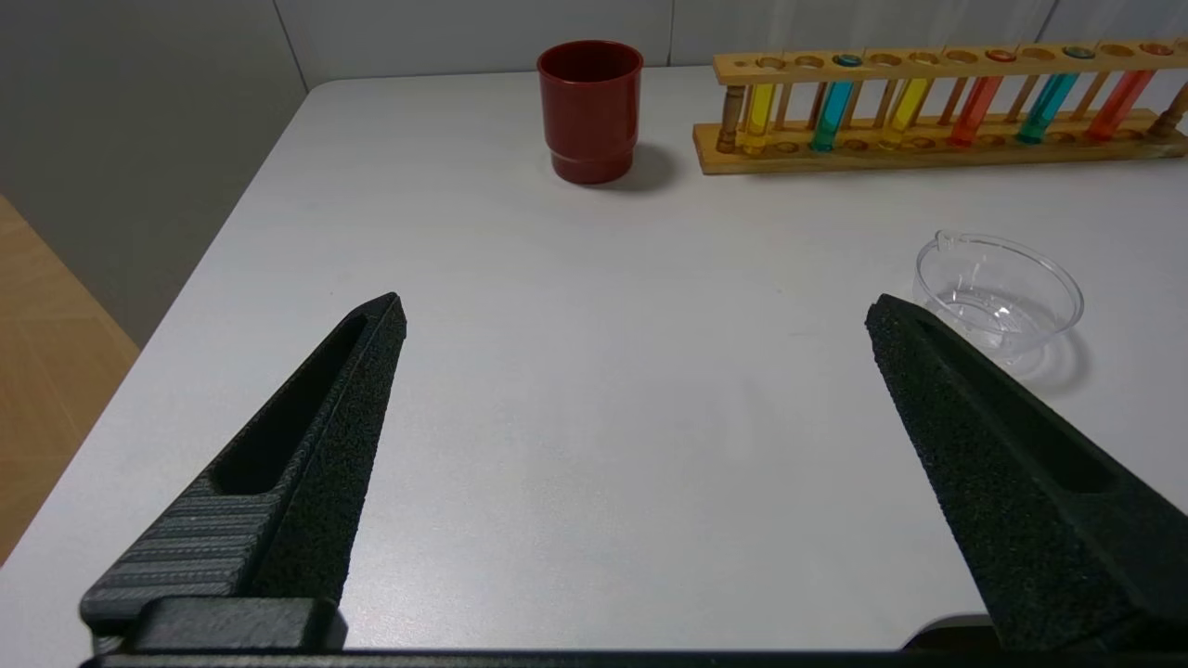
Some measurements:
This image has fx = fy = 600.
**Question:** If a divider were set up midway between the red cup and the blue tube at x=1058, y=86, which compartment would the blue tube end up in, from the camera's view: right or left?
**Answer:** Right

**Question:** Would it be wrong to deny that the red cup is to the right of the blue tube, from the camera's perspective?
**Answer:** No

